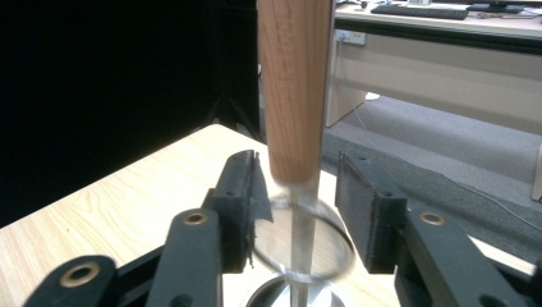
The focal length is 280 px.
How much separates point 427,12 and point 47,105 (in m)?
1.663

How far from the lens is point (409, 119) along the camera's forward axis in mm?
2242

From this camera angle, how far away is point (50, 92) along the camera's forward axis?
0.837 m

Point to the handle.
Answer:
[294, 90]

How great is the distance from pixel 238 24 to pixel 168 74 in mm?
393

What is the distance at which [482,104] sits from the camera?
144.2 centimetres

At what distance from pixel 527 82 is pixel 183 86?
158.8cm

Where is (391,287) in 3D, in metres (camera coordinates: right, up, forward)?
(0.163, -0.178, 0.369)

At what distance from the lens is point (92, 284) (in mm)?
52

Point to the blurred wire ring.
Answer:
[332, 224]

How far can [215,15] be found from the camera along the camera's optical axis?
1149 millimetres

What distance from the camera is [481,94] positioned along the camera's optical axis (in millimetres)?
1425

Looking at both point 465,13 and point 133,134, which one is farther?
point 465,13

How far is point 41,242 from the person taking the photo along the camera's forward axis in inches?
17.09

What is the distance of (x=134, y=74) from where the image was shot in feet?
3.308

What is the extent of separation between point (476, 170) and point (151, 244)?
1.962m

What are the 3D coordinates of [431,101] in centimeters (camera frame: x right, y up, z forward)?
(93.1, 30.3, 158.8)

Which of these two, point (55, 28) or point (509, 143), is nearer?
point (55, 28)

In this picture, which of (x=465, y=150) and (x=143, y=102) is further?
(x=465, y=150)
